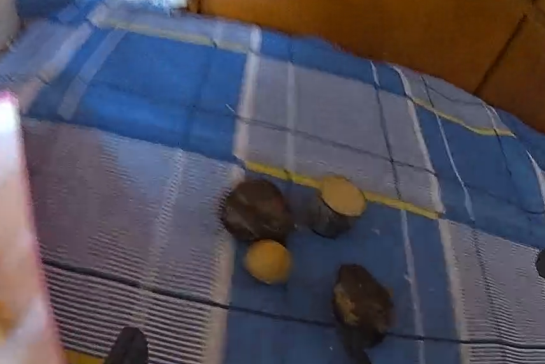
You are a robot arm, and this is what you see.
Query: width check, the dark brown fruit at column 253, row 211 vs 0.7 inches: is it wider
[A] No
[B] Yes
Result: [B]
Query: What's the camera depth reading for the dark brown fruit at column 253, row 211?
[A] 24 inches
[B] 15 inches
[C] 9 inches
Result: [C]
